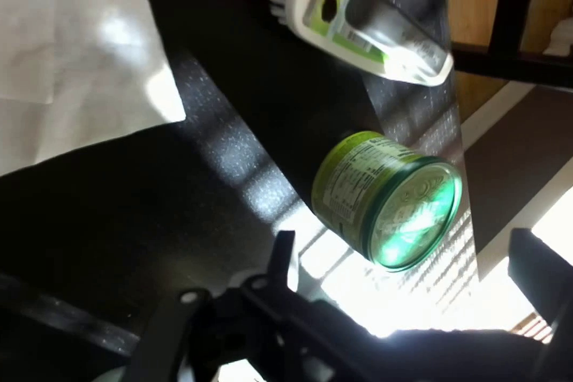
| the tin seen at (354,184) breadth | 10.4 centimeters |
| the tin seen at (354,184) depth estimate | 25.8 centimeters |
